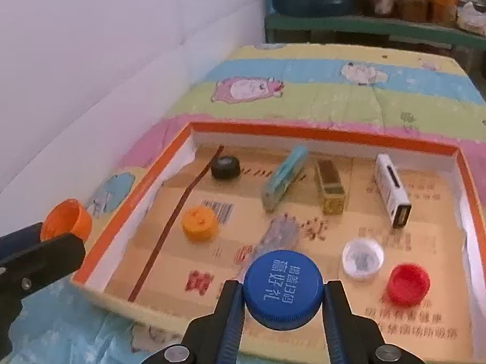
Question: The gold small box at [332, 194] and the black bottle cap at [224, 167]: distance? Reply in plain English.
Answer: A straight line from the gold small box at [332, 194] to the black bottle cap at [224, 167] would be 0.114 meters long.

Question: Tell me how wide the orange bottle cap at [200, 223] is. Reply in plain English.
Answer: The width across the orange bottle cap at [200, 223] works out to 0.029 meters.

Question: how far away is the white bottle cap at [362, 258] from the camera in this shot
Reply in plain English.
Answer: From where the picture was taken, the white bottle cap at [362, 258] is about 0.238 meters away.

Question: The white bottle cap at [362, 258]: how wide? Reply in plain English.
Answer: From the image, the width of the white bottle cap at [362, 258] is estimated at 0.031 meters.

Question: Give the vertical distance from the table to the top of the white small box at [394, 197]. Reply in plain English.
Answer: Measured up from the table, the highest point of the white small box at [394, 197] is at 0.031 meters.

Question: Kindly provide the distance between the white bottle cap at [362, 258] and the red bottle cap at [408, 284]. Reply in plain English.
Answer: Measured in 3D, the distance from the white bottle cap at [362, 258] to the red bottle cap at [408, 284] is 0.040 meters.

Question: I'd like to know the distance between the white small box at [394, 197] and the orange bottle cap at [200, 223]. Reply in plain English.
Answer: Straight-line distance, the white small box at [394, 197] to the orange bottle cap at [200, 223]: 0.160 meters.

